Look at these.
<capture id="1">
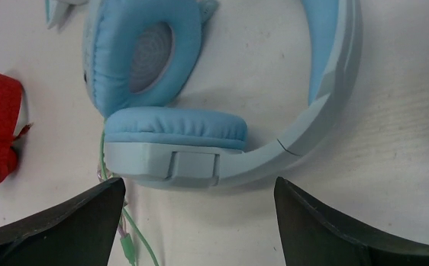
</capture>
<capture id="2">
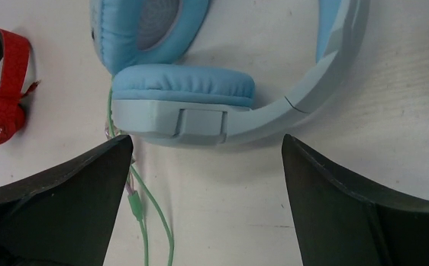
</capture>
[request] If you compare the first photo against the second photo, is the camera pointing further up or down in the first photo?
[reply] Up.
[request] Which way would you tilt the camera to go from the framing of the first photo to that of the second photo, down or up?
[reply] Down.
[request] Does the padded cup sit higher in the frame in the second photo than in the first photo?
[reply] Yes.
